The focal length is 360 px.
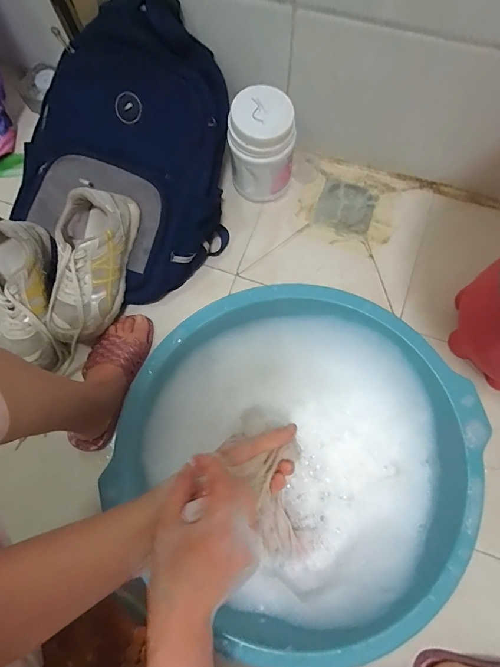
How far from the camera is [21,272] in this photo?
1.812ft

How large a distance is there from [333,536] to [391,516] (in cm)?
7.6

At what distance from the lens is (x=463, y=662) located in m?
0.497

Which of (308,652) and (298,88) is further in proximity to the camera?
(298,88)

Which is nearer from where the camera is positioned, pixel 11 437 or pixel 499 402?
pixel 11 437

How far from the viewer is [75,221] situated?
594mm

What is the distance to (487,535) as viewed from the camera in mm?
560

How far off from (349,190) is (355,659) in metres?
0.693

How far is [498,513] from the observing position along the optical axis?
0.564m

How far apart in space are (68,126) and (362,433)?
0.701 metres

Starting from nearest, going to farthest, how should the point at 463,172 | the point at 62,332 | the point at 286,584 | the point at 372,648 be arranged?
1. the point at 372,648
2. the point at 286,584
3. the point at 62,332
4. the point at 463,172

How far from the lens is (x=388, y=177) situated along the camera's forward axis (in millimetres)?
707

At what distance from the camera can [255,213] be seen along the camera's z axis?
2.272ft

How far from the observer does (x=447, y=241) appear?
0.654m

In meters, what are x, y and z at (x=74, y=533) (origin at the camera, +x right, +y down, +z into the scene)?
(-0.140, 0.159, 0.290)

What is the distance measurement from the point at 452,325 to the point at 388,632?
18.07 inches

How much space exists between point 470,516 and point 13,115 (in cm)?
105.8

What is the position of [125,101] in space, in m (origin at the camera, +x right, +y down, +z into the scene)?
(-0.204, -0.381, 0.598)

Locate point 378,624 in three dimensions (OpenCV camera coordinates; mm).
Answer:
(130, 294, 369)

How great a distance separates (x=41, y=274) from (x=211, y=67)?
0.424 metres

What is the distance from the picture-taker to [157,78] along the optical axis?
605mm

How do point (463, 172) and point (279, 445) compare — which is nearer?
point (279, 445)

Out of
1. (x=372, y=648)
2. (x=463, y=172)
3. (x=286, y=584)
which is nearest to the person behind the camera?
(x=372, y=648)
